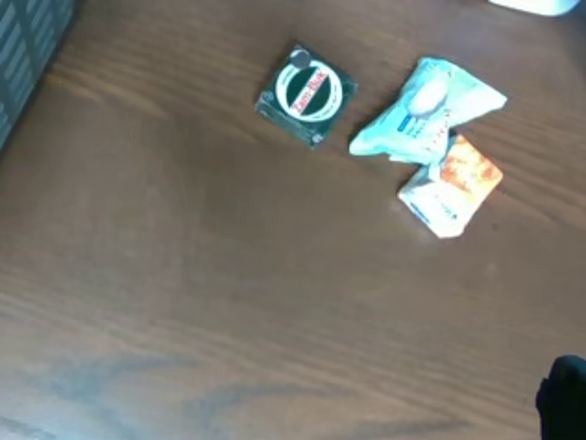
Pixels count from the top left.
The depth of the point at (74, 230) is 0.453 m.
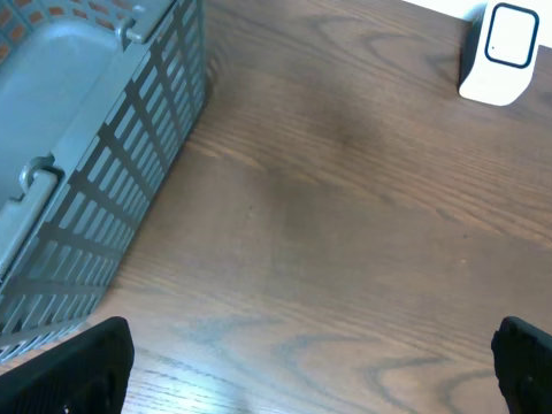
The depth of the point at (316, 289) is 0.474 m.
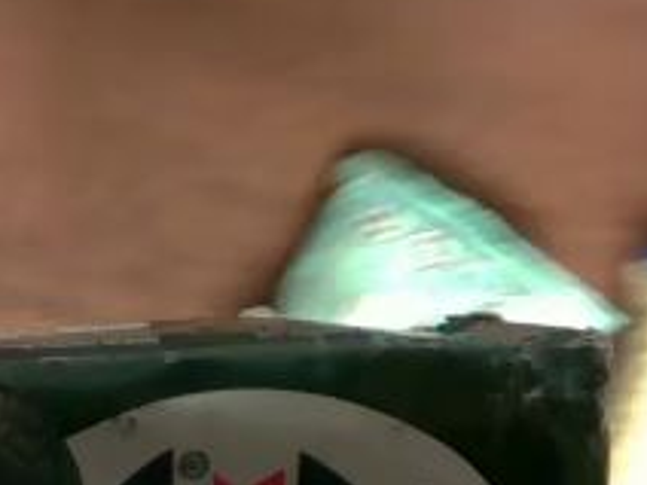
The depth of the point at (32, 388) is 0.067 m.
